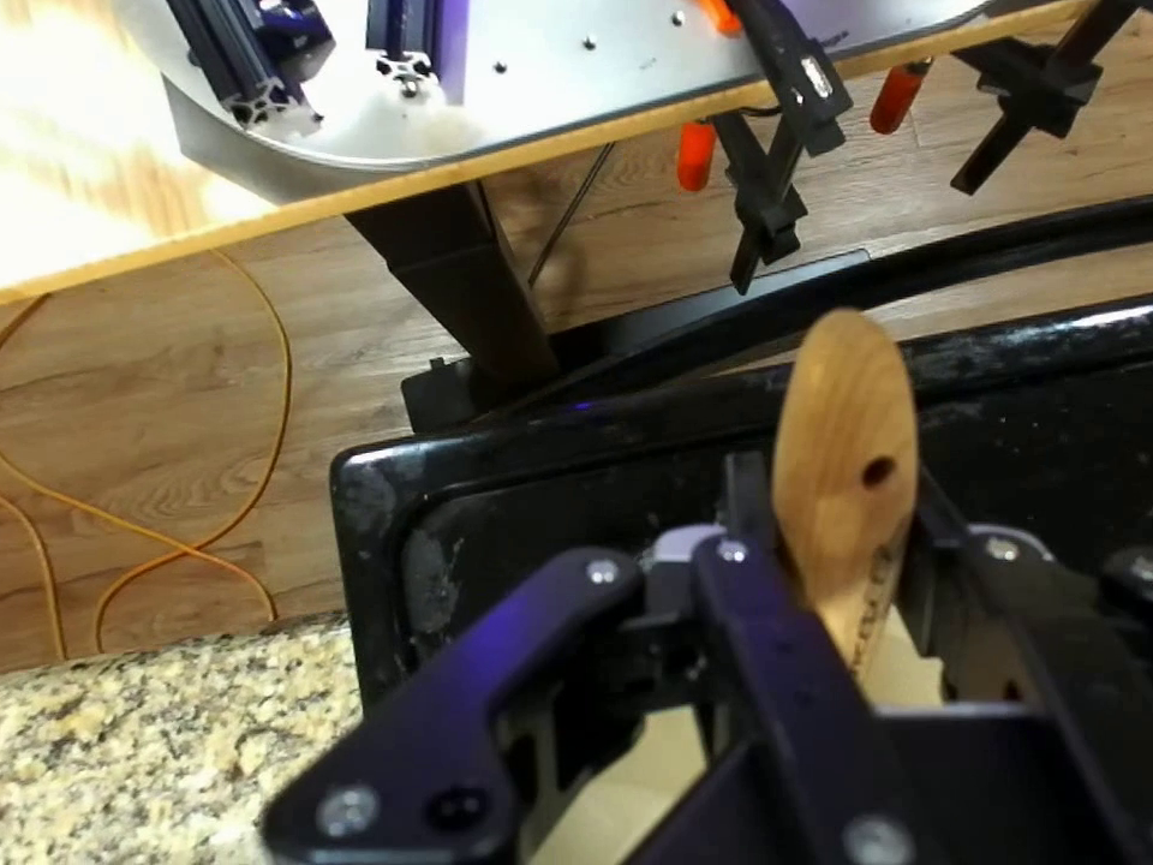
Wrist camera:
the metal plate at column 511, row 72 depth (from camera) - 0.378 metres
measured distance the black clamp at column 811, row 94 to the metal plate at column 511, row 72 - 0.129 metres
